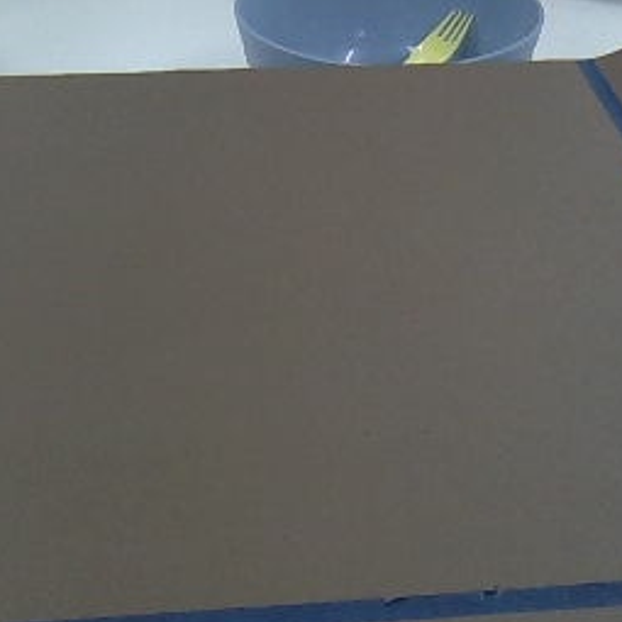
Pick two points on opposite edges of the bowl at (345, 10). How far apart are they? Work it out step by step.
Physical size ~ 19.5 cm
Opposite edges: (235, 12), (540, 6)
Size in pixels = sqrt((540 - 235)**2 + (12 - 6)**2) = 305 px
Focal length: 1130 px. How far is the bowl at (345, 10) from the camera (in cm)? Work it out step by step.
Distance = focal length * physical size / size in pixels = 1130 * 19.5 / 305 = 72.2 cm
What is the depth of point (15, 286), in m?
0.466
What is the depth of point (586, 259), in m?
0.489
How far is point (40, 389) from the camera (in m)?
0.417
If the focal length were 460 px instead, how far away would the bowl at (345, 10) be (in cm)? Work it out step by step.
Distance = focal length * physical size / size in pixels = 460 * 19.5 / 305 = 29.4 cm
